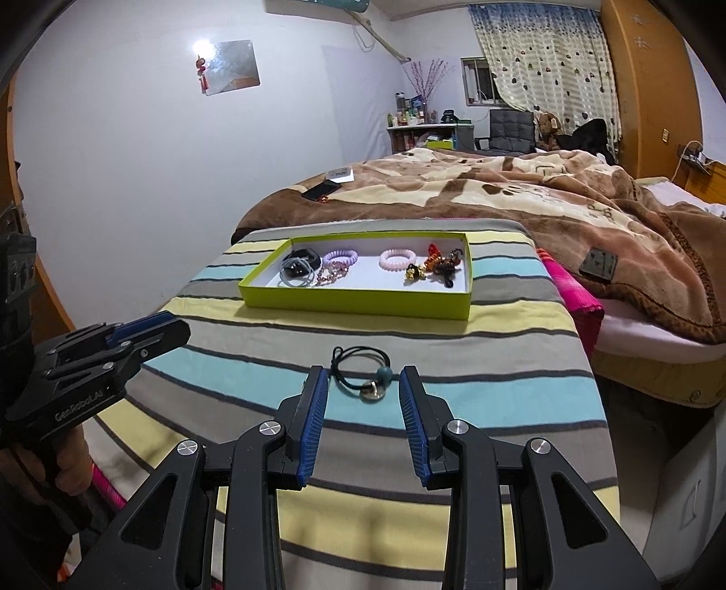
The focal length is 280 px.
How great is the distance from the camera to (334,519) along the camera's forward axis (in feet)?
0.437

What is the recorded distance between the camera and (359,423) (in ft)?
0.641

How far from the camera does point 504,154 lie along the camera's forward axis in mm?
1772

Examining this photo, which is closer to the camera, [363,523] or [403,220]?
[363,523]

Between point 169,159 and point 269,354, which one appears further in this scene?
point 169,159

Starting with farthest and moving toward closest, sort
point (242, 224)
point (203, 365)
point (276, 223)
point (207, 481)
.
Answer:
point (242, 224)
point (276, 223)
point (203, 365)
point (207, 481)

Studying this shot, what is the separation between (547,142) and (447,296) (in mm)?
2484

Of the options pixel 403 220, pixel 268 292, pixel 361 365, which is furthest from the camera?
pixel 403 220

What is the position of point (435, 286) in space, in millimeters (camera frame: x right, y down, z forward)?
(87, -21, 319)

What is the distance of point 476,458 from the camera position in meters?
0.063

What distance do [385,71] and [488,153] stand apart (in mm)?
1362

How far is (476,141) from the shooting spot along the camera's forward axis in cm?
213.1

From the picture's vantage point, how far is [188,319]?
352 mm

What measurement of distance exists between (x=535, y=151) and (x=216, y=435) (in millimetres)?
2541

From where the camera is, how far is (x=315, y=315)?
0.311 metres

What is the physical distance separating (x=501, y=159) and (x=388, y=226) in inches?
41.04

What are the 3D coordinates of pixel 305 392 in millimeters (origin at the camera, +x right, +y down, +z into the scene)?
(-21, 33, 99)

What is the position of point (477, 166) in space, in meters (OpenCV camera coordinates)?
(0.526, -0.626, 1.074)

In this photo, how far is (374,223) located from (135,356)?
456mm

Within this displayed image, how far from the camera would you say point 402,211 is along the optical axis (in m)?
0.718

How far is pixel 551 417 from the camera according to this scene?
15.9 centimetres

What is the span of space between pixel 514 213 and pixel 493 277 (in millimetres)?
487

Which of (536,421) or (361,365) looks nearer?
(536,421)
